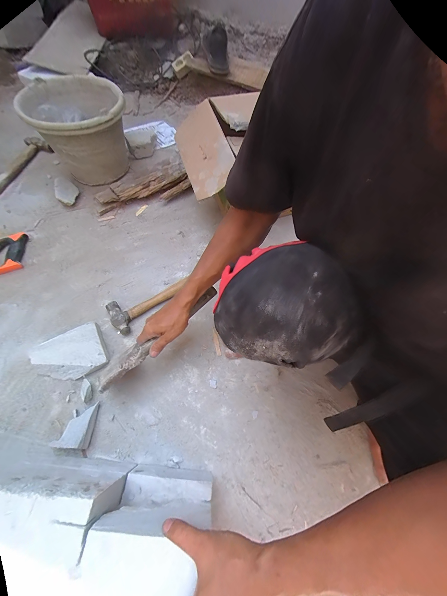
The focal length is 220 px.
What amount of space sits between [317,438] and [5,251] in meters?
0.992

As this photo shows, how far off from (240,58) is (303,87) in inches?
54.53

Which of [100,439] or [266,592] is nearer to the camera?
[266,592]

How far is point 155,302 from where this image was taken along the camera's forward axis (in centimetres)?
62.0

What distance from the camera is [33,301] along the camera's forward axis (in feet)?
2.009

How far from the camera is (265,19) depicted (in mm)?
1208

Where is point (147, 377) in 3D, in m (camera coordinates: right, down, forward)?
(-0.188, 0.197, 0.554)

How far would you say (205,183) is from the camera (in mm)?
607

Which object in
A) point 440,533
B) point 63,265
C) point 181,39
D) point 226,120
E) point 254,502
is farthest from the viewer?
point 181,39

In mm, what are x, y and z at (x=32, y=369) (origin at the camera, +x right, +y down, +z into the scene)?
(-462, 172, 541)

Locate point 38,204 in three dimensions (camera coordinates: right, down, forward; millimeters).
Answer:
(-623, -314, 755)

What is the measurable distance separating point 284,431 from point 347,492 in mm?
149

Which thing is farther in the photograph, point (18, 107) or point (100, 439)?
point (18, 107)

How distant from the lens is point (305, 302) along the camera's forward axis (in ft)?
0.606

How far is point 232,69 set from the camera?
1044mm

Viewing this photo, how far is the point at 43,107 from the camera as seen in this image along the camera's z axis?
27.51 inches

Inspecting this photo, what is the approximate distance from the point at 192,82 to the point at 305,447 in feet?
5.113

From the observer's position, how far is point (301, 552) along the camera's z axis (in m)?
0.229

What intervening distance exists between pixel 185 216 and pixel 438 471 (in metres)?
0.795

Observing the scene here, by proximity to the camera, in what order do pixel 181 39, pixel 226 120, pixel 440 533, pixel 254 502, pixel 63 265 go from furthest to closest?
1. pixel 181 39
2. pixel 63 265
3. pixel 226 120
4. pixel 254 502
5. pixel 440 533

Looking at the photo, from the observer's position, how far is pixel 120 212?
2.532 ft

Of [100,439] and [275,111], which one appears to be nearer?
[275,111]
